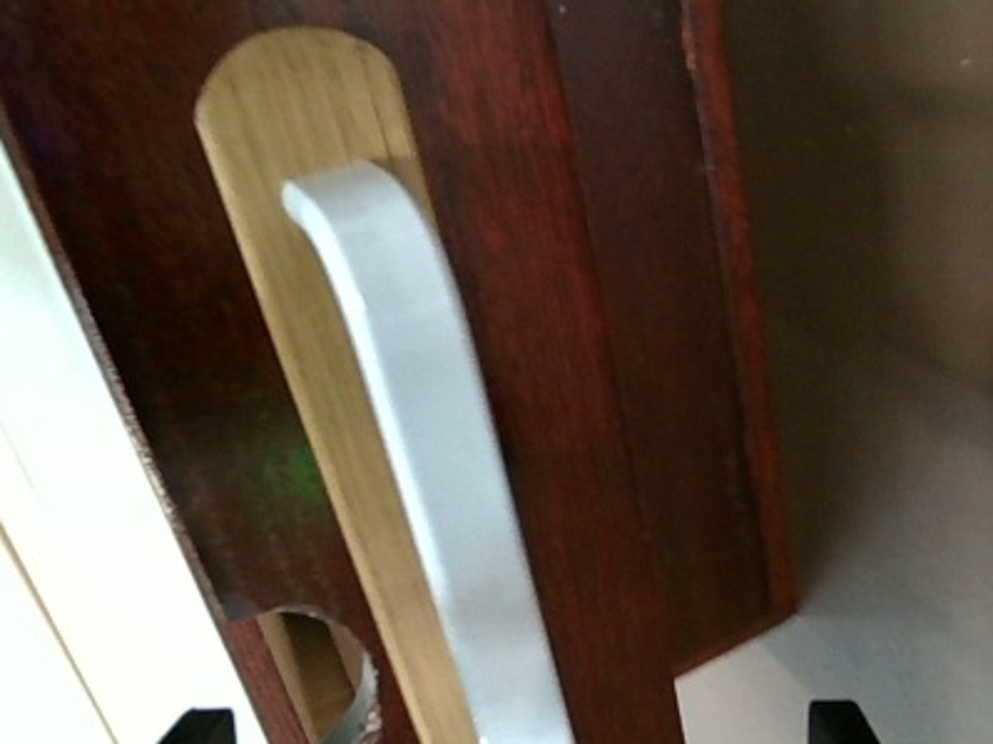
Question: What's the z-distance of the white handle located at (434, 474) from the camera? I need it in cm. No need to be exact. Reply in plain English.
Answer: The depth is 13 cm.

Question: Going by the picture from the wrist, should the gripper shift up or shift down to point at the white handle located at (434, 474)? Reply in plain English.
Answer: Up from the camera's view.

Question: Is the target, the pale wood strip located at (294, 125), left or right of where the fingers are? Reply in plain English.
Answer: My answer: left.

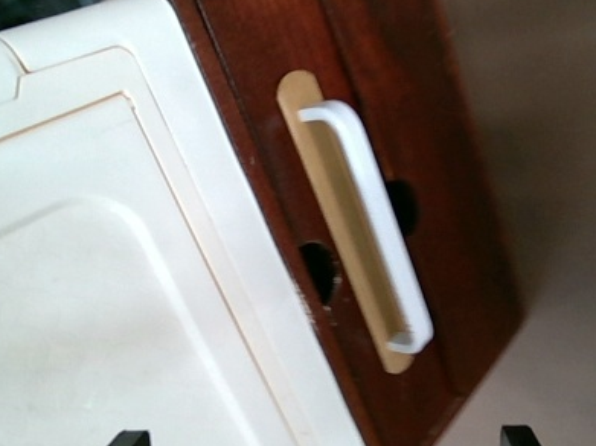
Question: What's the z-distance of the white handle from the camera? I need it in cm. No need to be exact. Reply in plain English.
Answer: The depth is 34 cm.

Question: Going by the picture from the wrist, should the gripper shift up or shift down to point at the white handle? Reply in plain English.
Answer: Up from the camera's view.

Question: Is the target, the white handle, left or right of where the fingers are? Reply in plain English.
Answer: My answer: right.

